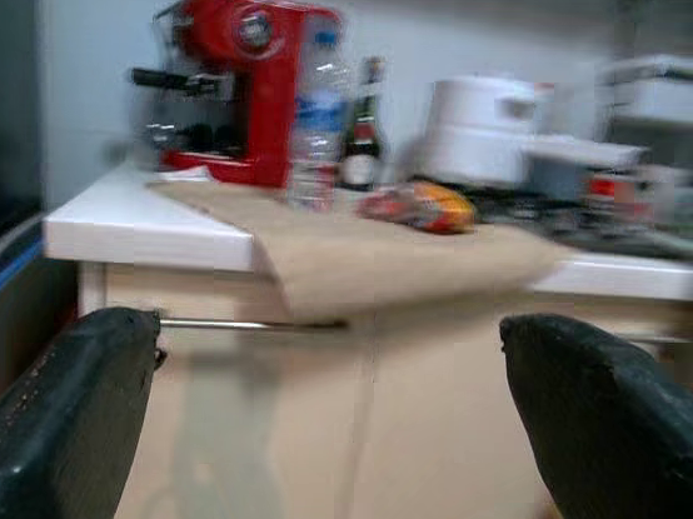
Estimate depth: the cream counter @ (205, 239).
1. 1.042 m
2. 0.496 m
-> 2. 0.496 m
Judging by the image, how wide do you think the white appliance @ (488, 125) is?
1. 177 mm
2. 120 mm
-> 1. 177 mm
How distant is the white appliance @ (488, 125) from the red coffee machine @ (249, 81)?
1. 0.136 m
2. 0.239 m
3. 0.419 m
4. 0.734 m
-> 3. 0.419 m
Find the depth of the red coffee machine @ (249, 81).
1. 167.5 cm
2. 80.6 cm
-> 2. 80.6 cm
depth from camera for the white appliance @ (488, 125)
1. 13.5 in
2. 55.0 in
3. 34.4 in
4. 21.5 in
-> 3. 34.4 in
